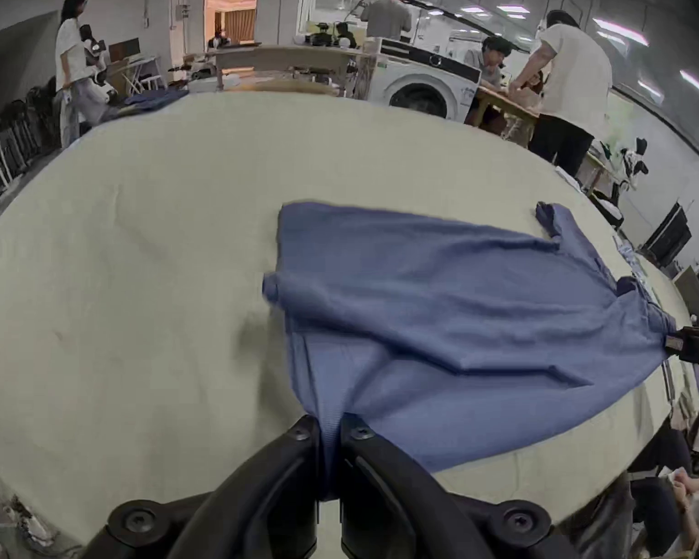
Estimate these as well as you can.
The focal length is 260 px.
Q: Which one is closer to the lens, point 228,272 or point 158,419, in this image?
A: point 158,419
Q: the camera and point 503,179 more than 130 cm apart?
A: nope
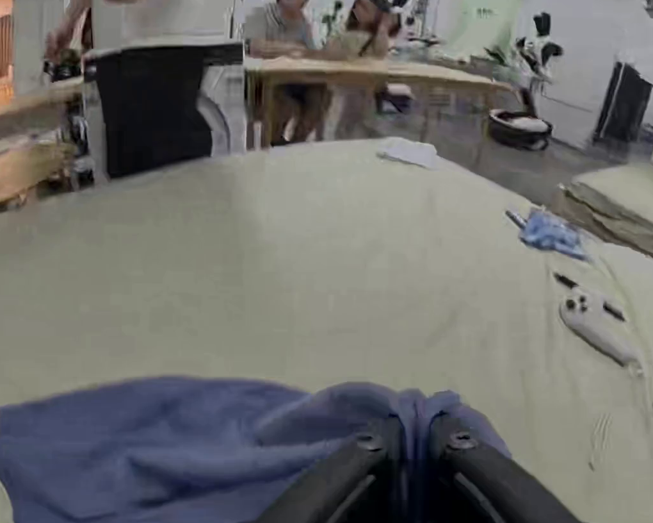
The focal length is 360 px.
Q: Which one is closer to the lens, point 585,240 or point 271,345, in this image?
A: point 271,345
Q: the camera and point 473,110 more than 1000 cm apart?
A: nope
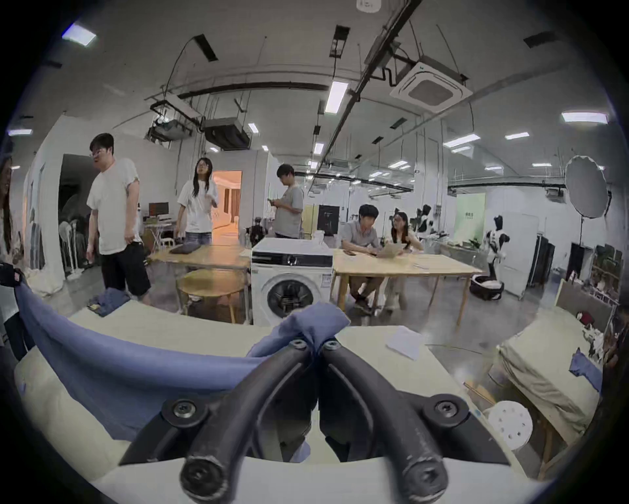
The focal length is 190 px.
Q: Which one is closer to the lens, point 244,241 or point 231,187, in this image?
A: point 244,241
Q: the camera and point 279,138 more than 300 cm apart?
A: yep
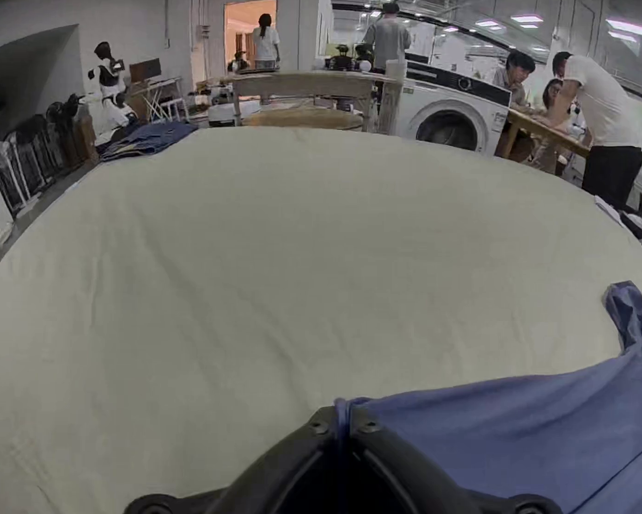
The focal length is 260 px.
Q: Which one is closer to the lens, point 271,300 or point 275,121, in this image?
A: point 271,300
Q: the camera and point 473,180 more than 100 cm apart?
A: nope
